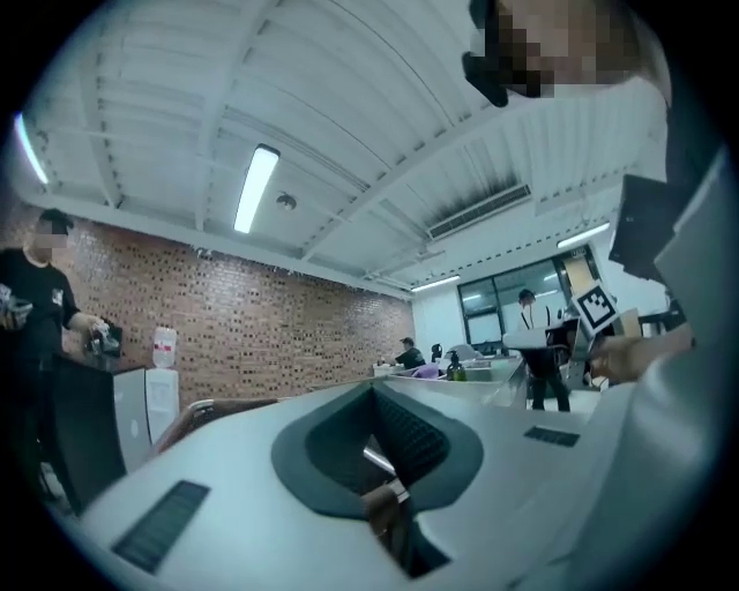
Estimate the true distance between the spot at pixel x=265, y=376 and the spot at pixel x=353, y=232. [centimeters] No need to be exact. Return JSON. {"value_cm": 279}
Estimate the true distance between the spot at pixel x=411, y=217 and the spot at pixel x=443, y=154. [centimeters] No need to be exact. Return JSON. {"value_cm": 127}
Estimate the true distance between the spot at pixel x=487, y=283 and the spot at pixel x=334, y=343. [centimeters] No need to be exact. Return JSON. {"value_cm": 454}
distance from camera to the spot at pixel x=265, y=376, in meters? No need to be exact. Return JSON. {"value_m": 2.33}
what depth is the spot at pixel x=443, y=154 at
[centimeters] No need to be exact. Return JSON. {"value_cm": 138}
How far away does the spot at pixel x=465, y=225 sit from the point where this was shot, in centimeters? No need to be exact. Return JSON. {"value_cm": 228}
